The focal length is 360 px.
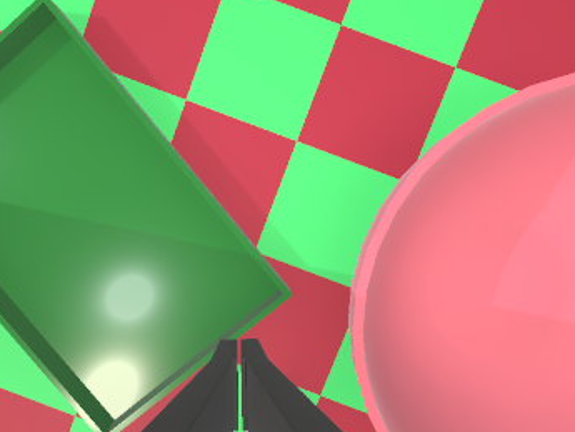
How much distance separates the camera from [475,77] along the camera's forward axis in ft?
0.530

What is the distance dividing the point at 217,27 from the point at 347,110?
0.064 m

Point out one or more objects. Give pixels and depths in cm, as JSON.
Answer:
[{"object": "bowl", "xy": [527, 314], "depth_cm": 16.3}, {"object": "tray", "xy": [75, 221], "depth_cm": 14.1}]

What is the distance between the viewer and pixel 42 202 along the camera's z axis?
0.139 metres

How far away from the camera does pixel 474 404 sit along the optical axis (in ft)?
0.507

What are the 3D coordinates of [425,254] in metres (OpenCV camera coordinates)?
(0.055, 0.016, 0.157)

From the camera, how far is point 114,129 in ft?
0.466

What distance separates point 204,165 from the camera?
0.150 m

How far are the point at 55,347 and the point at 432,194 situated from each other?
168mm

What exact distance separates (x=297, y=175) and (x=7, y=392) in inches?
6.38

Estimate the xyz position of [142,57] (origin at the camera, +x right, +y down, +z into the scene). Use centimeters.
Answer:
(-6.1, -6.6, 14.6)

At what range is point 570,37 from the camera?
0.165 meters

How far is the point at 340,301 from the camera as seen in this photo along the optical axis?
0.518 ft

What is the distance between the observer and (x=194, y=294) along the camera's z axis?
14.7 centimetres

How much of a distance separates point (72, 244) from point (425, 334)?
0.154 m
